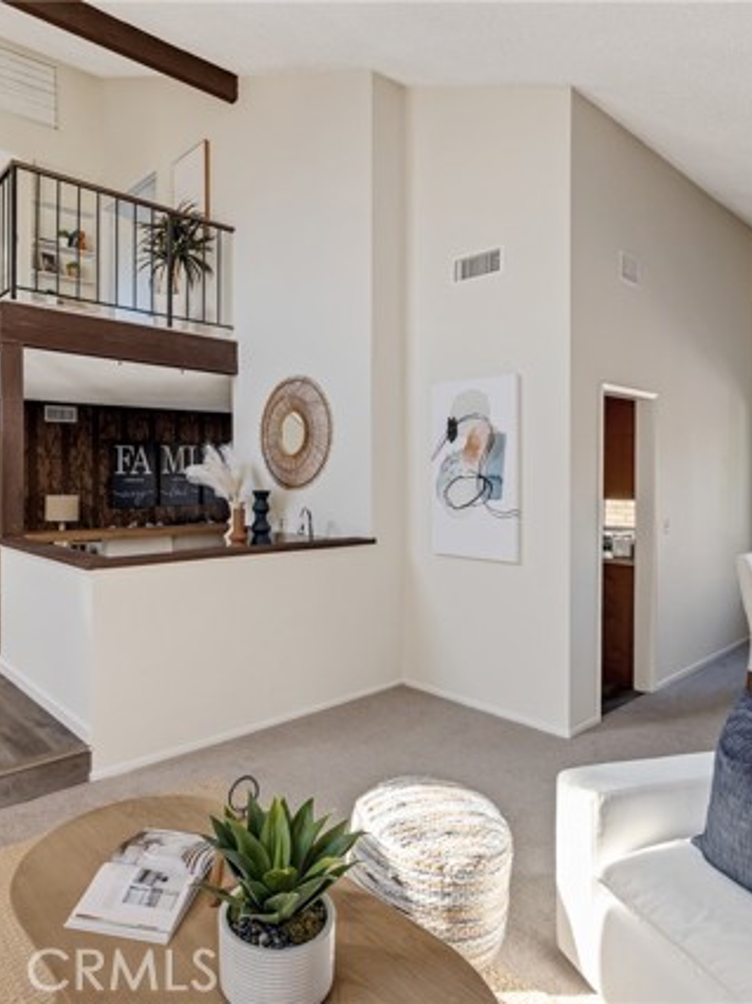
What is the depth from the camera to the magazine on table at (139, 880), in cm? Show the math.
Edge pixels: (65, 926), (212, 848)
True size across the line of sight ≈ 41.3 cm
Size in the image = √((212 - 65)² + (926 - 848)²) = 166 px
Focal length ≈ 660 px
Distance from the camera = focal length × true size / size in the image = 660 × 41.3 / 166 = 164.2 cm
